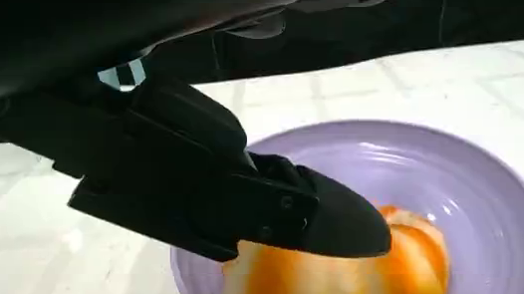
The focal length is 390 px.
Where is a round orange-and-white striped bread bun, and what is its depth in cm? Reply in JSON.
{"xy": [283, 293], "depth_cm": 14.6}
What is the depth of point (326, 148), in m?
0.303
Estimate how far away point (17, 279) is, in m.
0.227
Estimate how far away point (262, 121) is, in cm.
39.1
